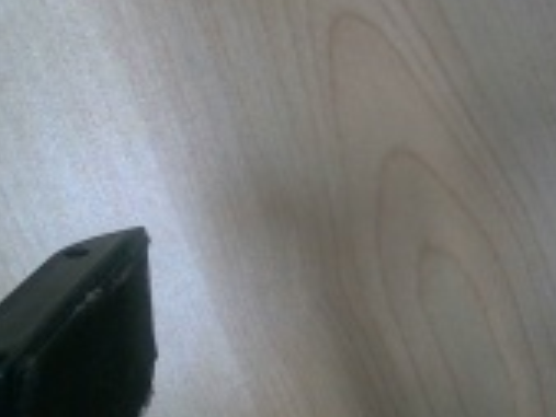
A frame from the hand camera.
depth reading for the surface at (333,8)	15 cm
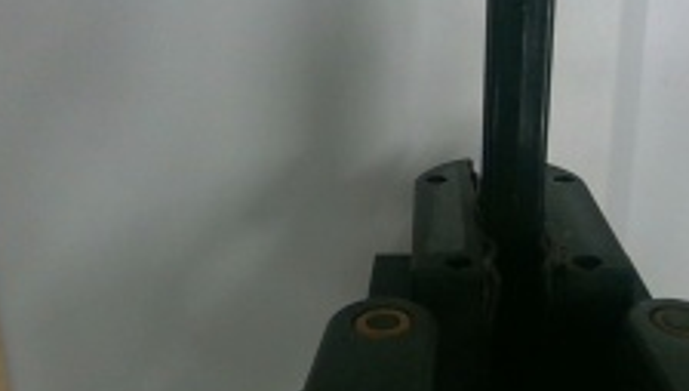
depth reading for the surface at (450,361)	8 cm
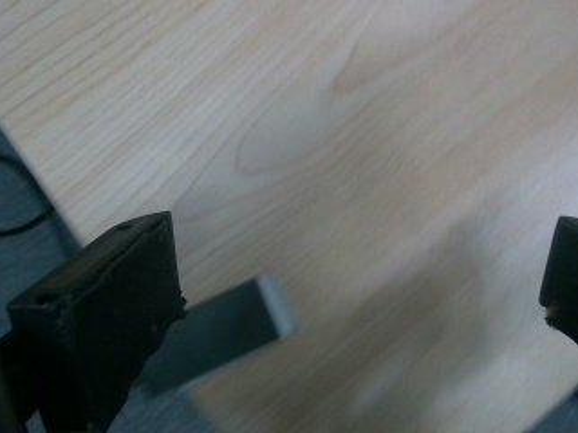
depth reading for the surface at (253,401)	12 cm
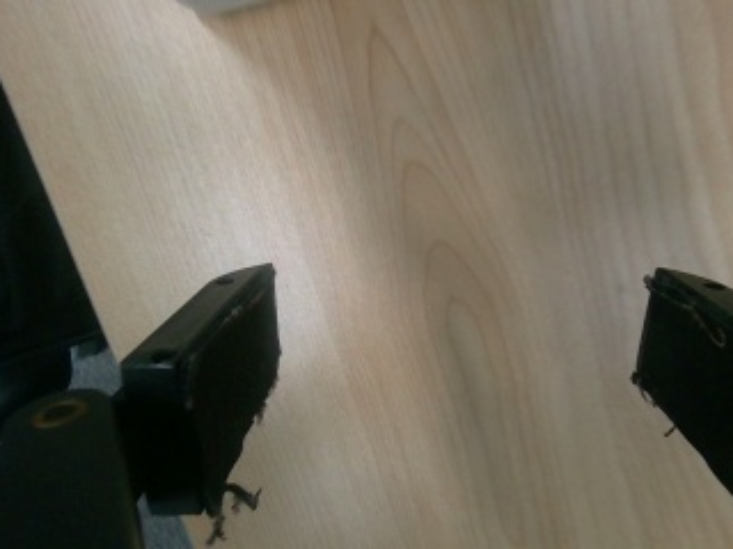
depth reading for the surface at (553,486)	19 cm
